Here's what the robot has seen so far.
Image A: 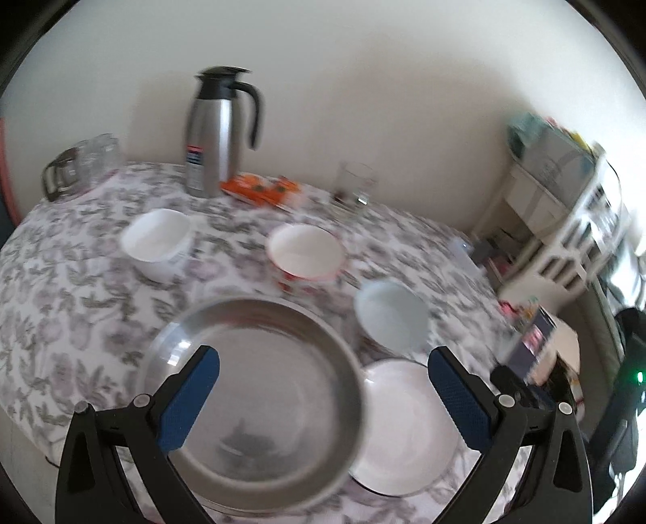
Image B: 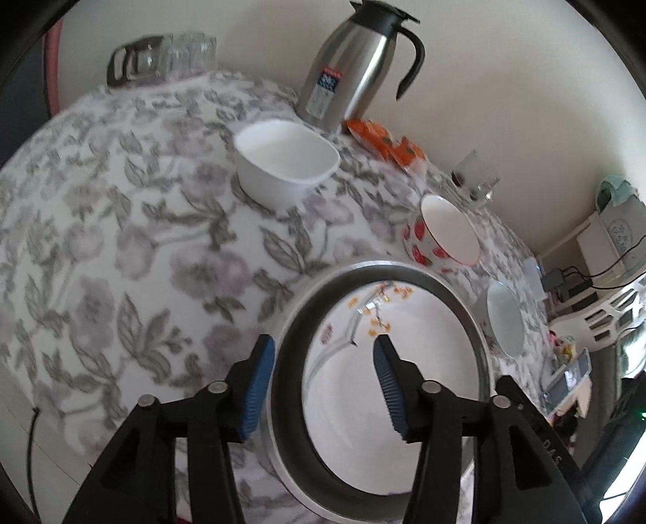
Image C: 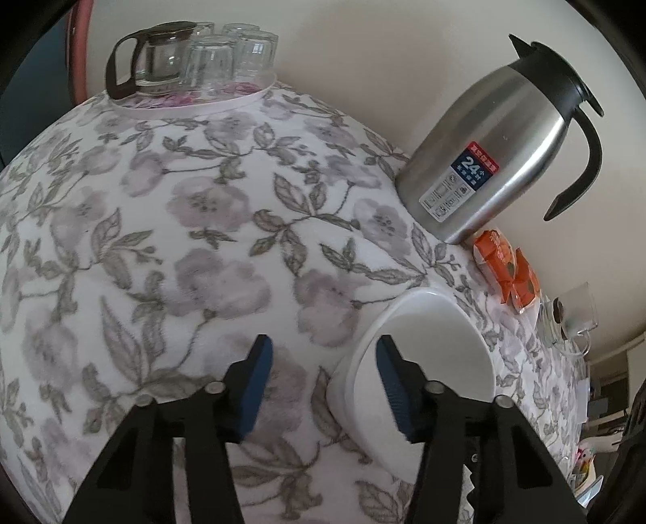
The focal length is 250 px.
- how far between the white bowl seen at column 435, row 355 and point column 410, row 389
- Around 3.9 in, point to point.
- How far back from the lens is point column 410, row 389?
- I'd estimate 3.1 in.
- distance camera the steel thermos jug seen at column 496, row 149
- That's 6.6 in.
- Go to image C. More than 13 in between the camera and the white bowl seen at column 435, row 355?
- No.
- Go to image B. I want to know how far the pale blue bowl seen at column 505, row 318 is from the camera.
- 12.1 in.
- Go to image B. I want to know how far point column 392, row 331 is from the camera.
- Its depth is about 8.6 in.
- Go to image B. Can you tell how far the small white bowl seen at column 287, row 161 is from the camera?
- The small white bowl seen at column 287, row 161 sits about 11.6 in away.
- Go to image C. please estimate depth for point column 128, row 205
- Close to 6.2 in.
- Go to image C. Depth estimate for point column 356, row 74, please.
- 11.4 in from the camera.
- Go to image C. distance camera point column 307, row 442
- Maybe 5.3 in.
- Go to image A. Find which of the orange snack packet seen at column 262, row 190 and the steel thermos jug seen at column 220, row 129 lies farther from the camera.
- The orange snack packet, I'd say.
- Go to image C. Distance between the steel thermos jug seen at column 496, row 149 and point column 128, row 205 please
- The distance is about 13.1 in.
